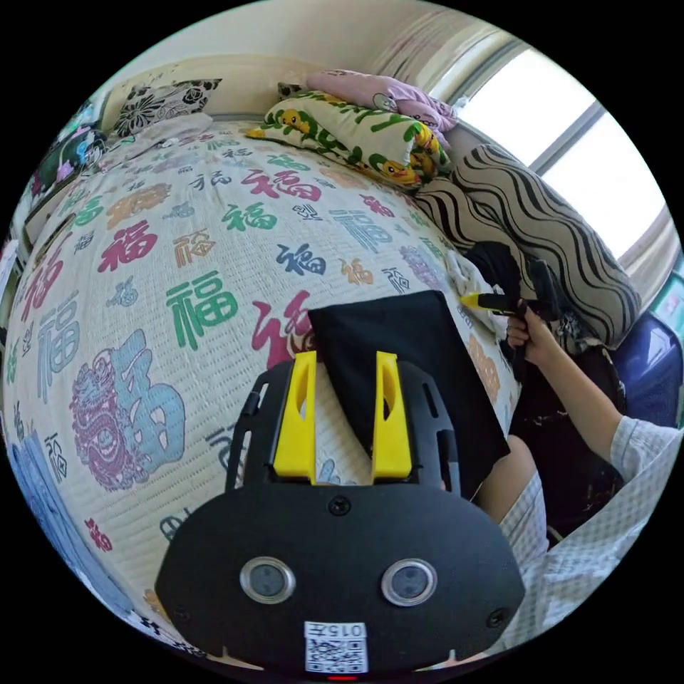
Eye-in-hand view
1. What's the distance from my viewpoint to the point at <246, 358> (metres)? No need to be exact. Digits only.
0.26
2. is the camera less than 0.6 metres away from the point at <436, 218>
no
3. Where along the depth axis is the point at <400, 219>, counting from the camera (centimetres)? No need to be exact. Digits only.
67
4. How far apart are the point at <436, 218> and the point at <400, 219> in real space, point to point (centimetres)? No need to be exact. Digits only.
35
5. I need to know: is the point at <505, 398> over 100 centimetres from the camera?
no
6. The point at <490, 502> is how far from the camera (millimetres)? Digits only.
356
